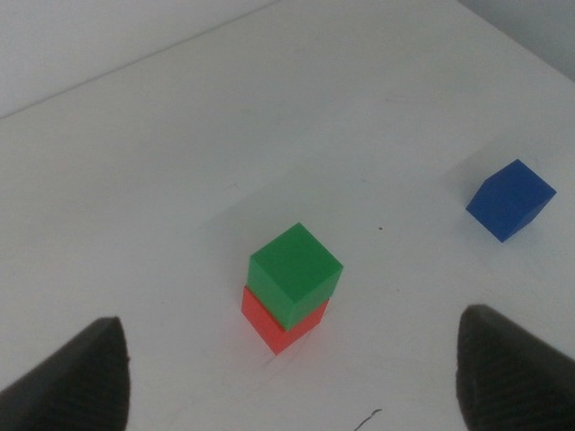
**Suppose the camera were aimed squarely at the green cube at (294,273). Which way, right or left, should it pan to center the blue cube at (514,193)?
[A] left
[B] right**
B

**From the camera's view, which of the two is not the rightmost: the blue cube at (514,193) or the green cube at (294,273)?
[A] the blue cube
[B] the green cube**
B

